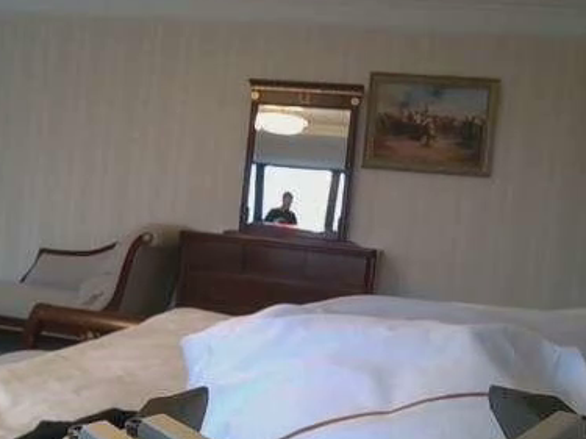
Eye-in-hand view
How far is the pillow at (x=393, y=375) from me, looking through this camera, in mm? Estimated at 492 mm.
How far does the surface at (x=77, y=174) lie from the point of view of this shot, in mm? It's roughly 4251 mm from the lens.
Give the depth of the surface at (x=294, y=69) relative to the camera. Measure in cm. It's about 399.1 cm away.
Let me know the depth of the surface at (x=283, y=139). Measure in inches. Approximately 156.1 in.
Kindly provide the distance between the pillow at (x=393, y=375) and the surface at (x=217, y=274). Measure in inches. About 123.1 in apart.
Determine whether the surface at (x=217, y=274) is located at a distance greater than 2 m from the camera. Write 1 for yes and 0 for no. 1
